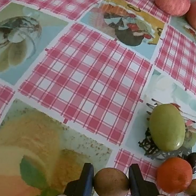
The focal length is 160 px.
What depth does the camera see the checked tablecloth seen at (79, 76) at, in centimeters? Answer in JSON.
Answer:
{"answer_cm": 17.8}
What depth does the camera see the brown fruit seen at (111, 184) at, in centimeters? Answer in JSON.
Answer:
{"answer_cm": 9.6}
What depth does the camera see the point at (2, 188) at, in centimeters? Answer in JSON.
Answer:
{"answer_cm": 11.5}
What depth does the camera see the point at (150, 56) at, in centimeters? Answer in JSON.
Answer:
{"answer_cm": 21.8}
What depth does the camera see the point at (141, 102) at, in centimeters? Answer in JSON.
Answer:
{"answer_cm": 18.6}
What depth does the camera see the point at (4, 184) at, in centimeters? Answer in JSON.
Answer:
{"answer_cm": 11.8}
